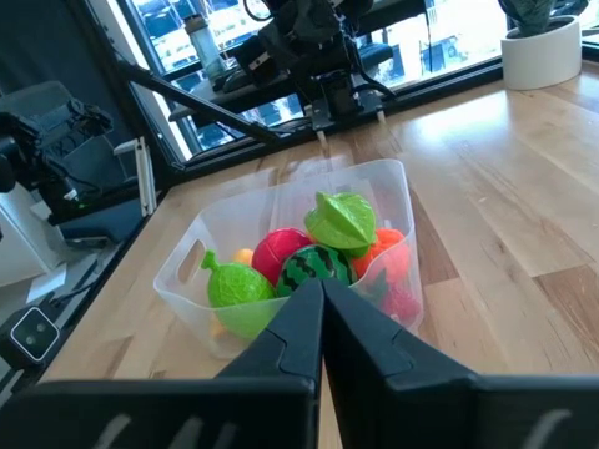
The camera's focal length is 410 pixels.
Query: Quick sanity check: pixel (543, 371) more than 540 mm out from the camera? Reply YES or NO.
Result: NO
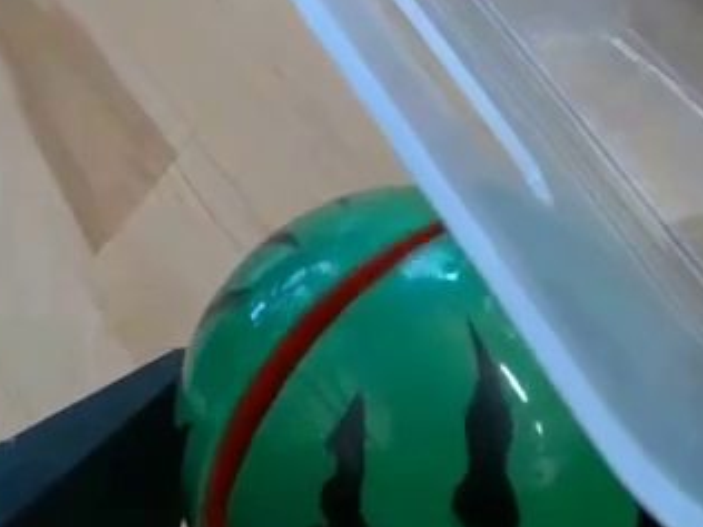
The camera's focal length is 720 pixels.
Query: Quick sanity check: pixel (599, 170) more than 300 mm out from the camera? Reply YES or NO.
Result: NO
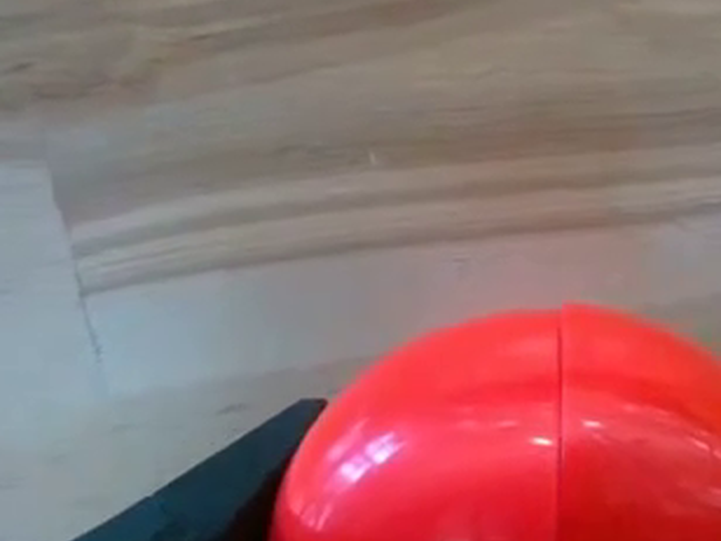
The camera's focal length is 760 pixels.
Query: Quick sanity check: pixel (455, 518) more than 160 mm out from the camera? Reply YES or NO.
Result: NO
